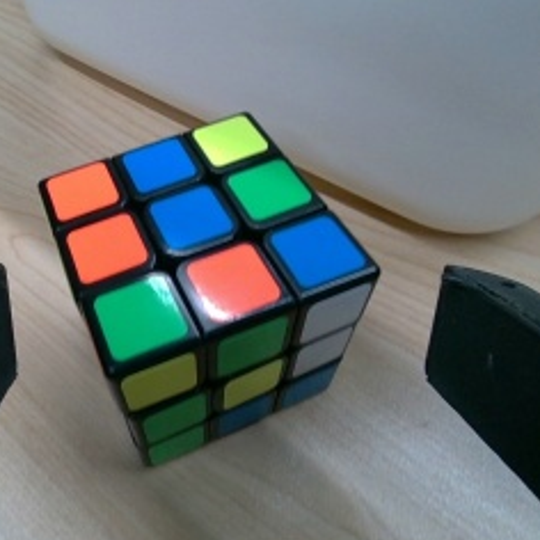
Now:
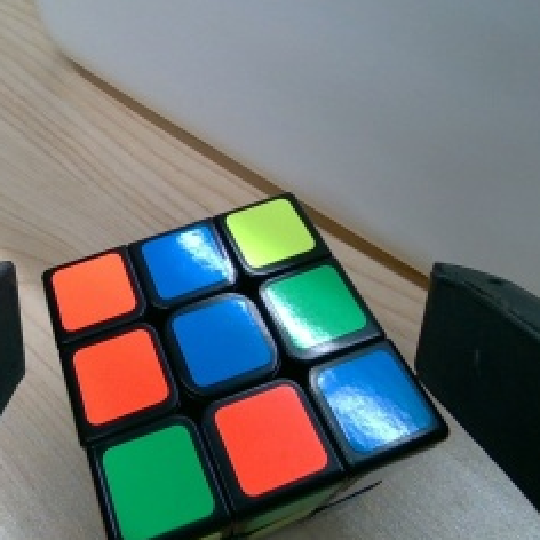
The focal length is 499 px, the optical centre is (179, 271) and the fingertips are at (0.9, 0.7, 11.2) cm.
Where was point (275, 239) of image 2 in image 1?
[235, 145]
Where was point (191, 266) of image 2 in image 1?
[164, 168]
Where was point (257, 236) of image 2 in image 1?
[220, 144]
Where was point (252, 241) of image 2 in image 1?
[216, 147]
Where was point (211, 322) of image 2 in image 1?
[183, 205]
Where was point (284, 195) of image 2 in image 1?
[242, 113]
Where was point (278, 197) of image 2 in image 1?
[237, 115]
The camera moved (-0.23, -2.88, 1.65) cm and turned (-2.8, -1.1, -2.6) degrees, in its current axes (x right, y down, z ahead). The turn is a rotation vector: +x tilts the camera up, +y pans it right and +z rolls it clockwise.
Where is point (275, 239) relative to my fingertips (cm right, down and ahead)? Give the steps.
In image 1: (235, 145)
Lens distortion: small
Corrected for the turn = (235, 145) rotated by (2.8, 1.1, 2.6) degrees = (252, 121)
Parallax in y = 121 − 239 = -118 px
Pixels from centre = 121 − 271 = -150 px
Depth = (focal length × move down − pixels from centre × move ahead) / parallax = (499 × (-2.88) − (-150) × 1.65) / (-118) = (-1437.12 − (-247.5)) / (-118) = -1189.62 / (-118) = 10.1 cm
Right of the camera = (x − centre x) × depth / focal length = (275 − 179) × 10.1 / 499 = 1.9 cm
Down from the camera = (y − centre y) × depth / focal length = (239 − 271) × 10.1 / 499 = -0.6 cm
From the fingertips = (right, down, depth) − fingertips = (1.9, -0.6, 10.1) − (0.9, 0.7, 11.2) = (1.0, -1.3, -1.1) cm
Between the fingers? maybe
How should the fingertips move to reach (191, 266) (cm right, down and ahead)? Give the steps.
In image 1: (164, 168)
Lens distortion: small
Corrected for the turn = (164, 168) rotated by (2.8, 1.1, 2.6) degrees = (179, 142)
Parallax in y = 142 − 266 = -124 px
Pixels from centre = 142 − 271 = -129 px
Depth = (focal length × move down − pixels from centre × move ahead) / parallax = (499 × (-2.88) − (-129) × 1.65) / (-124) = (-1437.12 − (-212.85)) / (-124) = -1224.27 / (-124) = 9.9 cm
Right of the camera = (x − centre x) × depth / focal length = (191 − 179) × 9.9 / 499 = 0.2 cm
Down from the camera = (y − centre y) × depth / focal length = (266 − 271) × 9.9 / 499 = -0.1 cm
From the fingertips = (right, down, depth) − fingertips = (0.2, -0.1, 9.9) − (0.9, 0.7, 11.2) = (-0.7, -0.8, -1.3) cm
Between the fingers? maybe
